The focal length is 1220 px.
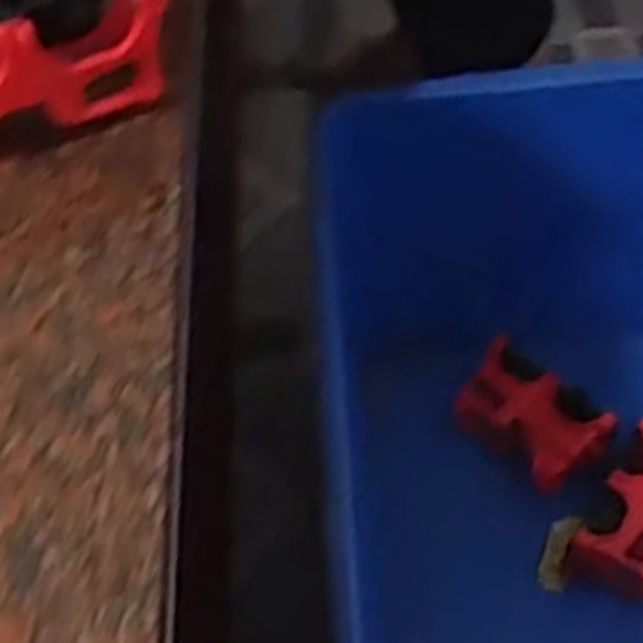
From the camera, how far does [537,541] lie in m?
1.197

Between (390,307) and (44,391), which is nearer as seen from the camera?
(44,391)

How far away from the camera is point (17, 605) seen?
52.0 cm

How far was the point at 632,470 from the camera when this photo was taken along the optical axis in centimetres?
117.2

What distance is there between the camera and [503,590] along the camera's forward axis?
1.197m

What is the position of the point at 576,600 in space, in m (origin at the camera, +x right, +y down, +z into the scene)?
(0.250, 0.273, 1.197)

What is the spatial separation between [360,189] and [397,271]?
11.0 centimetres

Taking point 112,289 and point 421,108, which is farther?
point 421,108

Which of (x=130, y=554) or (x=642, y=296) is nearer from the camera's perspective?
(x=130, y=554)

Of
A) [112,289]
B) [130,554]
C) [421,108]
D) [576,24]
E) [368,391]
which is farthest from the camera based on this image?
[576,24]

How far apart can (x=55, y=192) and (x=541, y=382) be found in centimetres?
67.8

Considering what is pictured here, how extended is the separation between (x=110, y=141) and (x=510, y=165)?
20.00 inches

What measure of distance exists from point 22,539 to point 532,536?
75.0 cm

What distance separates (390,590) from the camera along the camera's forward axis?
3.908 ft

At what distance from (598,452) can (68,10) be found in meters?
0.764

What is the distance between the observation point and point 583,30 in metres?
1.648

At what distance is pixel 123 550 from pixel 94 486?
1.31 inches

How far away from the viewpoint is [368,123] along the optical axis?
107.3 centimetres

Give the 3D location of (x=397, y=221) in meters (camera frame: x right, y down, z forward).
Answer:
(0.073, -0.096, 1.168)

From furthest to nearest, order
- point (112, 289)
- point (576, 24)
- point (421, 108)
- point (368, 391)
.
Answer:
point (576, 24), point (368, 391), point (421, 108), point (112, 289)

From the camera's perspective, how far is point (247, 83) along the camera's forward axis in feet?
5.052

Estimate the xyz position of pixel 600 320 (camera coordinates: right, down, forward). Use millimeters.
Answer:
(291, 0, 1256)

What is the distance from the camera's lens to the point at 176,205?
24.95 inches
